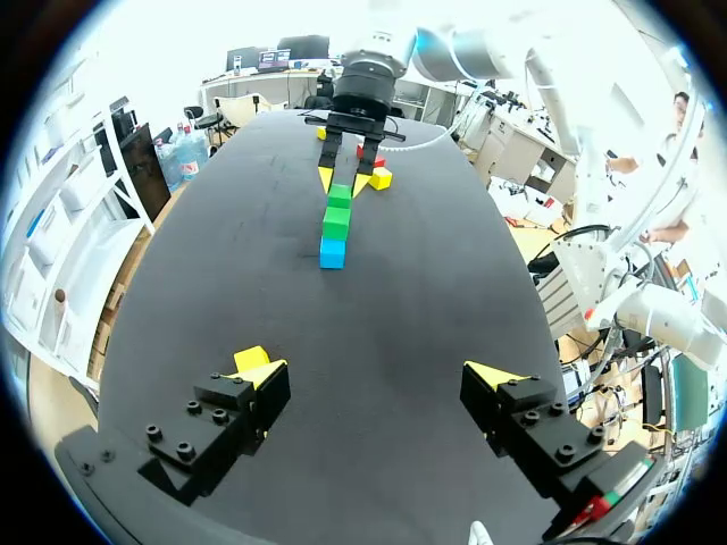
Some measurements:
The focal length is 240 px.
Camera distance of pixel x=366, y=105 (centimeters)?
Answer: 22.6 cm.
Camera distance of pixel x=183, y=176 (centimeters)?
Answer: 147.0 cm.
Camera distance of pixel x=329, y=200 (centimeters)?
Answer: 30.2 cm.
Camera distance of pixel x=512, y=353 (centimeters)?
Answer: 27.9 cm.
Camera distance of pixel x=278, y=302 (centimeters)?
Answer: 27.0 cm.
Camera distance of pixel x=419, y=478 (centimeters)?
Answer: 17.9 cm.
